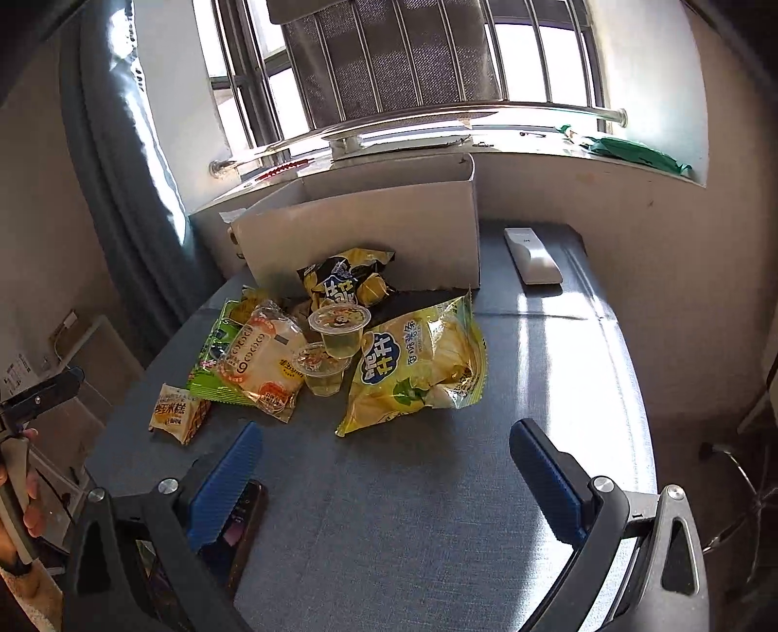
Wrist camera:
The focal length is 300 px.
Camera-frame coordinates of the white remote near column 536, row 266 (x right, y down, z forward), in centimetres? (16.4, -7.5, 28.6)
